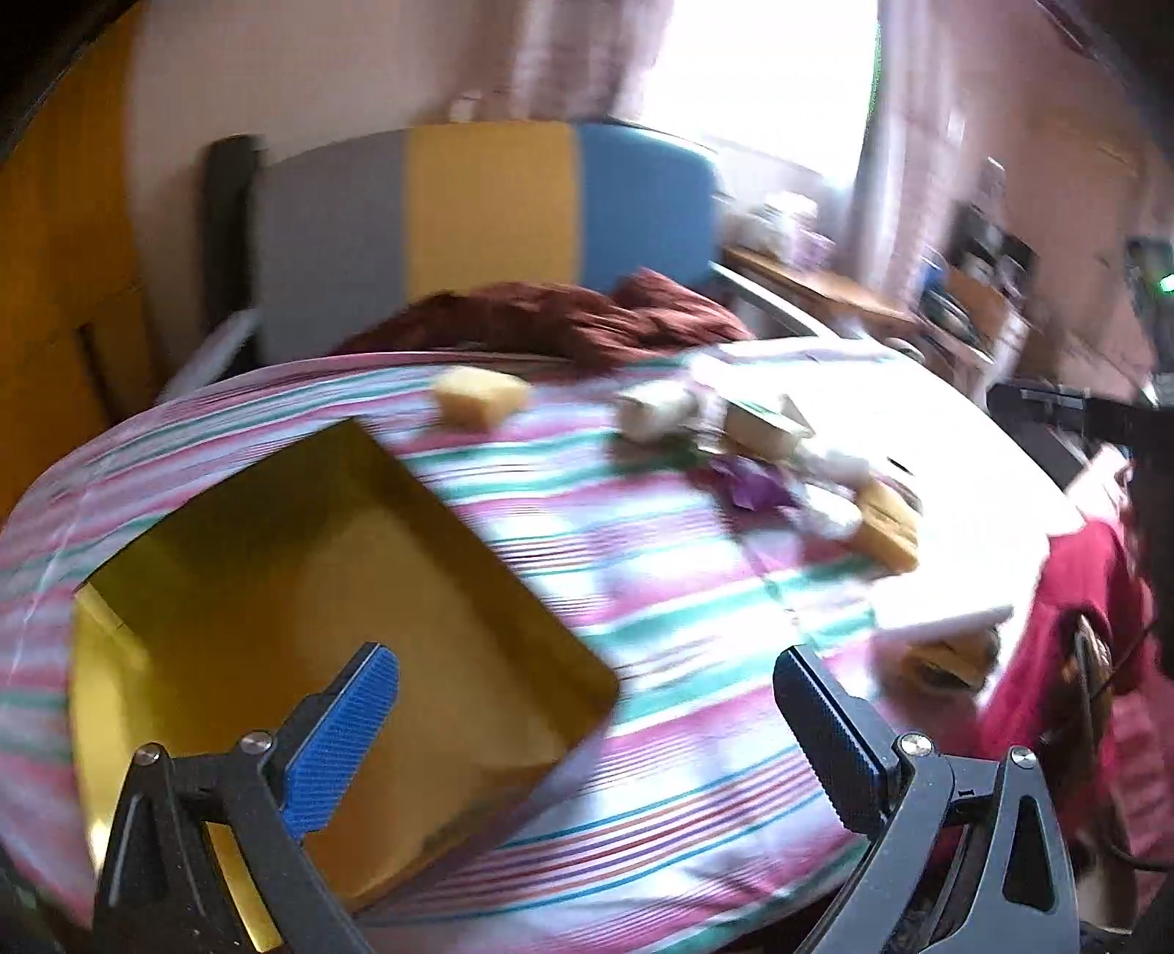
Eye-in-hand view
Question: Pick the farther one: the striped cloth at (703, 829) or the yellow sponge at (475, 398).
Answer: Looks like the yellow sponge.

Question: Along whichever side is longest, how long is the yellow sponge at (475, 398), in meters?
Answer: 0.079 m end to end.

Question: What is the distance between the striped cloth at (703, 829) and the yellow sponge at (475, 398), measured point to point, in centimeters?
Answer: 32.9 cm

